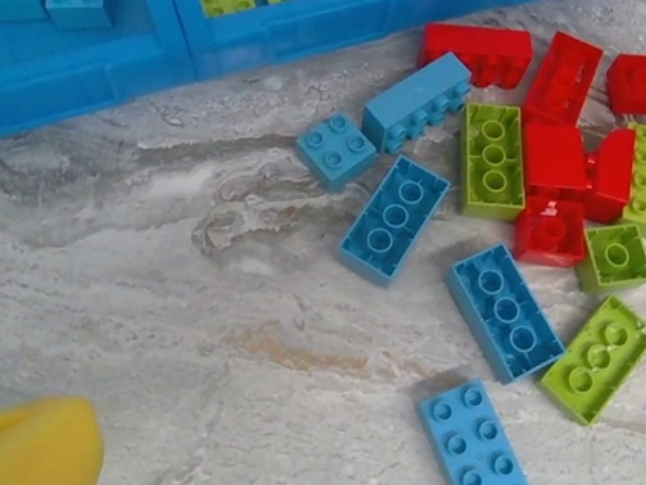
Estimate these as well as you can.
Q1. Give me the depth of the light blue brick seen at (481, 458). Reply in plain English.
A1. Looks like 27.3 centimetres.

Q2. Is the separation between point (418, 442) and the camera under 60 centimetres? (yes/no)
A2. yes

Q3. What's the distance from my viewpoint to point (265, 57)? Reply in plain English.
A3. It's about 33.4 centimetres away.

Q4. how far away is the light blue brick seen at (481, 458) from point (316, 221)
Reply in plain English.
A4. It's about 14.7 centimetres.

Q5. what's the real distance point (418, 442) to point (484, 149)
Reply in plain English.
A5. roughly 15.8 centimetres

Q6. How far into the scene is point (484, 149), counting from the camera? Reply in plain English.
A6. Its depth is about 32.4 centimetres.

Q7. Give me the range from the camera to point (316, 221). Reply in plain English.
A7. Estimated at 33.3 centimetres.

